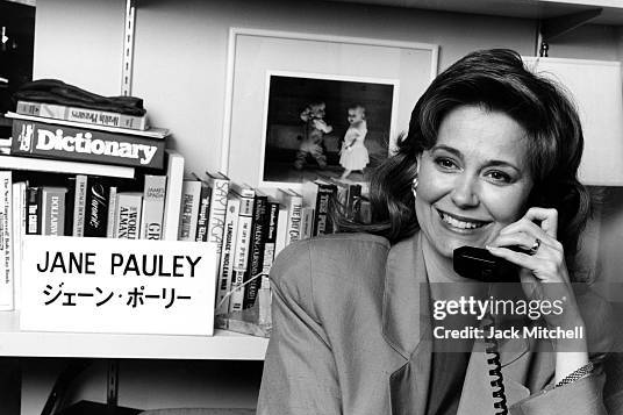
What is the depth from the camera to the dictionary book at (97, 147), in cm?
175.8
